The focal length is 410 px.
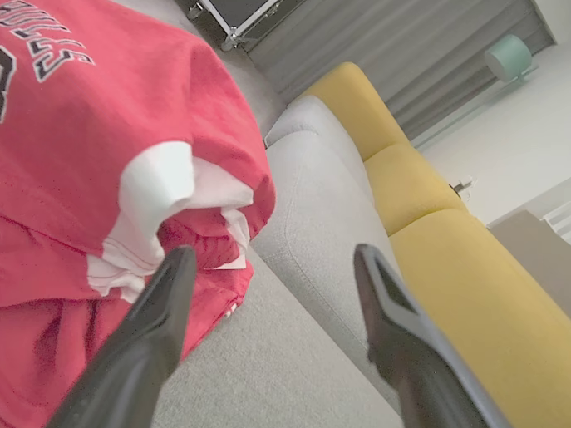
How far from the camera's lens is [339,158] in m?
1.600

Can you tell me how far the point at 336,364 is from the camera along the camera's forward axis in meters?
0.434

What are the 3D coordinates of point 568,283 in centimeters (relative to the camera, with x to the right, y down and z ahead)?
(96.2, 23.8, 138.2)

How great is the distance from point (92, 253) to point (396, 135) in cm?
278.5

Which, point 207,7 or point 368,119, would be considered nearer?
point 207,7

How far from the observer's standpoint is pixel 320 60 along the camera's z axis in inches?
136.88

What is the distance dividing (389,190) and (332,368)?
5.804ft

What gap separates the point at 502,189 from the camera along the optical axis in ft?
6.830

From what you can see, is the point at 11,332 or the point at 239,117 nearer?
the point at 11,332

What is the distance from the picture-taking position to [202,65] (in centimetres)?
20.7

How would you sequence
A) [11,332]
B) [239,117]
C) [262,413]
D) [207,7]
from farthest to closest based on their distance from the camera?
1. [207,7]
2. [262,413]
3. [239,117]
4. [11,332]

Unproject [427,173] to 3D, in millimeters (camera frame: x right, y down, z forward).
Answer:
(706, -201, 2049)

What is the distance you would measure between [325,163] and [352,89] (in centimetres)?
162.8

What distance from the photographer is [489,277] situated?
1.177 m

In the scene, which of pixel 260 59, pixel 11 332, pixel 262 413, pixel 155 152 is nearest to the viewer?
pixel 155 152

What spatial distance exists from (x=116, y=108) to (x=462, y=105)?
3840 mm

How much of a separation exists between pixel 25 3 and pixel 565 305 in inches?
62.41

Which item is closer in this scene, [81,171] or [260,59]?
[81,171]

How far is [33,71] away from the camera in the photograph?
5.67 inches

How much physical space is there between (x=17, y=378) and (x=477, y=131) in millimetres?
3149

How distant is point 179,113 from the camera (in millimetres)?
152

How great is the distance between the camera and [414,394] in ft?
0.239

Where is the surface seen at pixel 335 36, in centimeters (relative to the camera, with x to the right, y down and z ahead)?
(41.1, -147.0, 340.5)
